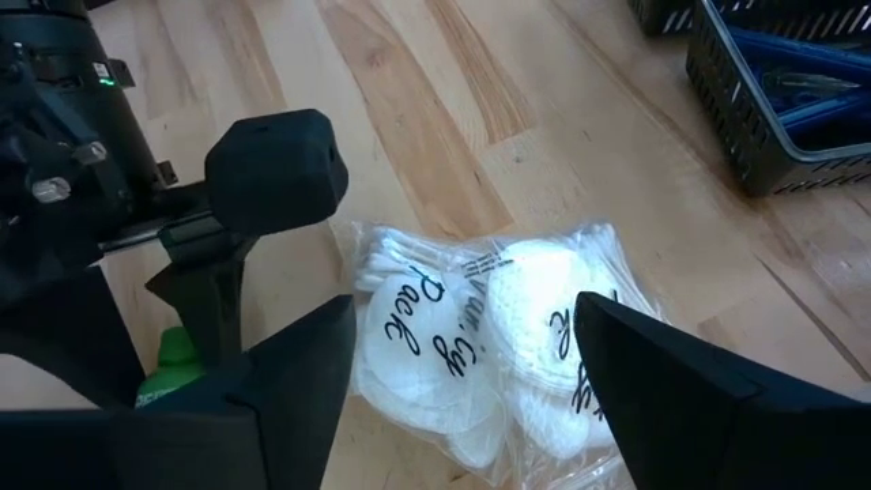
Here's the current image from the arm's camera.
* **approach-axis distance from the fingertips to the black basket at column 779, row 169:** 8.0 centimeters
* **alignment offset from the gripper axis to the green bottle at column 180, row 368:** left: 11.8 centimeters / down: 6.0 centimeters
* **left-right and up-down from the tool axis to the black basket at column 779, row 169:** right: 12.8 centimeters / up: 2.1 centimeters
* **the green bottle at column 180, row 368 along-axis offset from the fingertips:** 6.0 centimeters
